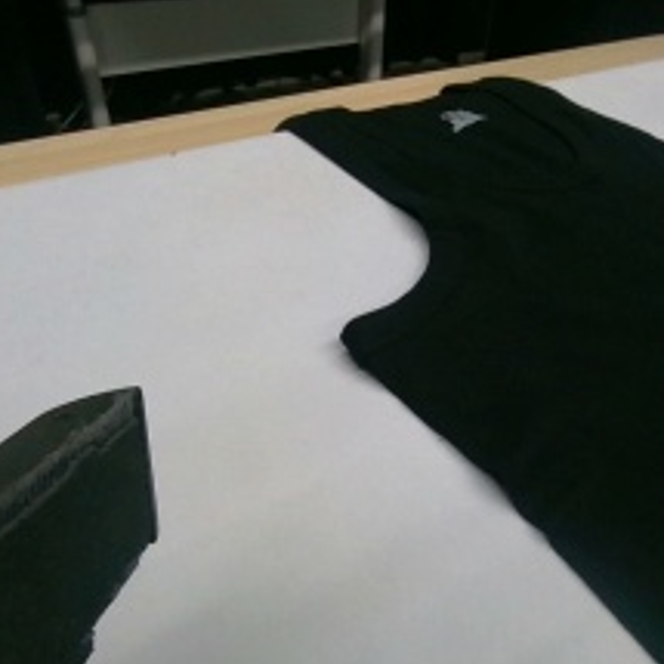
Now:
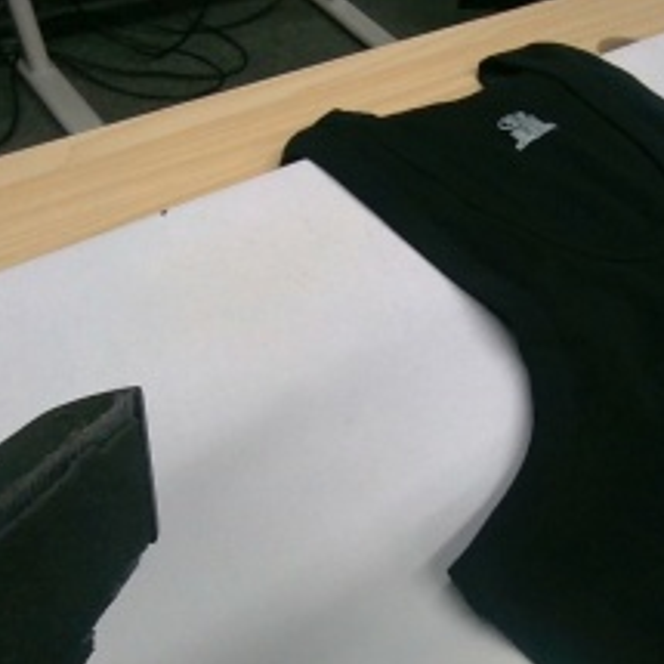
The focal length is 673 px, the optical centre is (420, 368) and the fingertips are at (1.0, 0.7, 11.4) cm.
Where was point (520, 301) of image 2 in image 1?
[433, 206]
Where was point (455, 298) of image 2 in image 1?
[385, 207]
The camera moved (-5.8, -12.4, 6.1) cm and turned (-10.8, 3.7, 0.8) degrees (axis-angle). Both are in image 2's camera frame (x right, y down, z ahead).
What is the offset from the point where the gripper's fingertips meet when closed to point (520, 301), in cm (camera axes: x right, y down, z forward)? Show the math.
Same point in image 1: (433, 206)
Lens distortion: small
Corrected for the turn = (433, 206) rotated by (10.8, -3.7, -0.8) degrees = (385, 63)
Shift in y = 63 − 301 = -238 px
Pixels from centre = 63 − 368 = -305 px
Depth = (focal length × move down − pixels from centre × move ahead) / shift = (673 × (-12.4) − (-305) × 6.1) / (-238) = (-8345.2 − (-1860.5)) / (-238) = -6484.7 / (-238) = 27.2 cm
Right of the camera = (x − centre x) × depth / focal length = (520 − 420) × 27.2 / 673 = 4.0 cm
Down from the camera = (y − centre y) × depth / focal length = (301 − 368) × 27.2 / 673 = -2.7 cm
Offset = (right, down, depth) − fingertips = (4.0, -2.7, 27.2) − (1.0, 0.7, 11.4) = (3.0, -3.4, 15.8) cm
Between the fingers? no
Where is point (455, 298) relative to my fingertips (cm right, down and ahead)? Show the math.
Same point in image 1: (385, 207)
Lens distortion: small
Corrected for the turn = (385, 207) rotated by (10.8, -3.7, -0.8) degrees = (334, 64)
Shift in y = 64 − 298 = -234 px
Pixels from centre = 64 − 368 = -304 px
Depth = (focal length × move down − pixels from centre × move ahead) / shift = (673 × (-12.4) − (-304) × 6.1) / (-234) = (-8345.2 − (-1854.4)) / (-234) = -6490.8 / (-234) = 27.7 cm
Right of the camera = (x − centre x) × depth / focal length = (455 − 420) × 27.7 / 673 = 1.4 cm
Down from the camera = (y − centre y) × depth / focal length = (298 − 368) × 27.7 / 673 = -2.9 cm
Offset = (right, down, depth) − fingertips = (1.4, -2.9, 27.7) − (1.0, 0.7, 11.4) = (0.4, -3.6, 16.3) cm
Between the fingers? no
